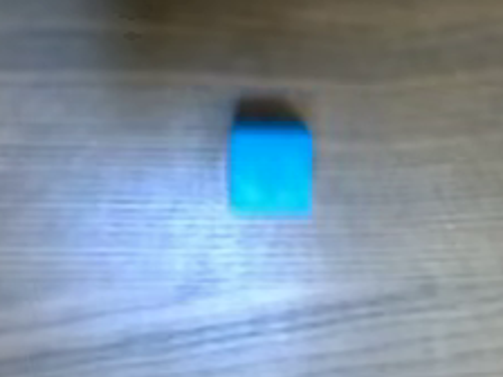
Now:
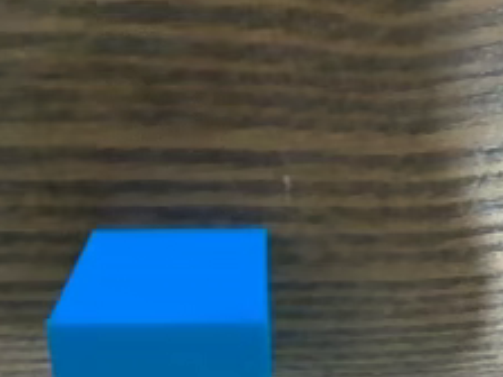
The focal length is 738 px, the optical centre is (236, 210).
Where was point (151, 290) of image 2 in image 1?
[263, 132]
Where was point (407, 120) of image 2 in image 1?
[363, 80]
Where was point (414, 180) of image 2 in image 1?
[366, 106]
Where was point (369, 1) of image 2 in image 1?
[348, 31]
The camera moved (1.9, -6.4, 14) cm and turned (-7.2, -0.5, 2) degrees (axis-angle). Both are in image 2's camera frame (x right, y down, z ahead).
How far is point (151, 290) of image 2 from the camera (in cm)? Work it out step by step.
Same point in image 1: (263, 132)
Lens distortion: small
Without the rotation = (263, 132) rotated by (7.2, 0.5, -2) degrees = (266, 35)
Disparity in y = 35 - 290 = -255 px
Pixels from centre = 35 - 210 = -175 px
Depth = (focal length * move down - pixels from centre * move ahead) / disparity = (738 * (-6.4) - (-175) * 14) / (-255) = (-4723.2 - (-2450)) / (-255) = -2273.2 / (-255) = 8.9 cm
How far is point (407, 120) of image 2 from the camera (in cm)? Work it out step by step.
Same point in image 1: (363, 80)
Lens distortion: small
Without the rotation = (363, 80) rotated by (7.2, 0.5, -2) degrees = (367, -23)
Disparity in y = -23 - 120 = -143 px
Pixels from centre = -23 - 210 = -233 px
Depth = (focal length * move down - pixels from centre * move ahead) / disparity = (738 * (-6.4) - (-233) * 14) / (-143) = (-4723.2 - (-3262)) / (-143) = -1461.2 / (-143) = 10.2 cm
